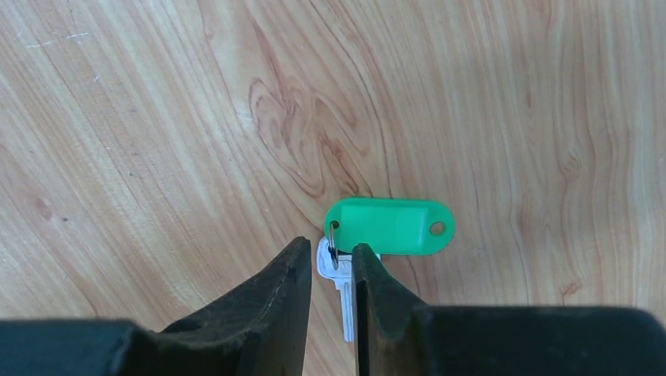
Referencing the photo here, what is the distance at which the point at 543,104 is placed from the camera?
0.139 metres

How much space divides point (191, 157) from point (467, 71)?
10.0 centimetres

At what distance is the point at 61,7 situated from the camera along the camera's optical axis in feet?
0.444

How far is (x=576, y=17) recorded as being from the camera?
12.9cm

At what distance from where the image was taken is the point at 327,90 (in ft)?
0.463

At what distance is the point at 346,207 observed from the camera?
0.153 m

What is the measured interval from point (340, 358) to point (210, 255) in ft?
0.242

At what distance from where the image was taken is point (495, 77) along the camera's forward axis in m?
0.137

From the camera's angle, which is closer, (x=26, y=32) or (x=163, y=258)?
(x=26, y=32)

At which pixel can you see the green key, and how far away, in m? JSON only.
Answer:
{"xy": [386, 227], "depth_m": 0.154}

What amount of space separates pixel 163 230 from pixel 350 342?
9.2cm

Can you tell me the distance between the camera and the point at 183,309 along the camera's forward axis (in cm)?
17.8

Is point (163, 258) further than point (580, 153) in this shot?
Yes

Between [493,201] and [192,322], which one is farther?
[493,201]

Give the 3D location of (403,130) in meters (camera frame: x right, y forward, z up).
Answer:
(0.025, 0.145, 0.020)

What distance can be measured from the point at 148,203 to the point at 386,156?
0.091 m

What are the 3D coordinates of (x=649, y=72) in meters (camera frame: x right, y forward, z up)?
(0.105, 0.134, 0.038)

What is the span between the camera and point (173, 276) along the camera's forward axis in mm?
171
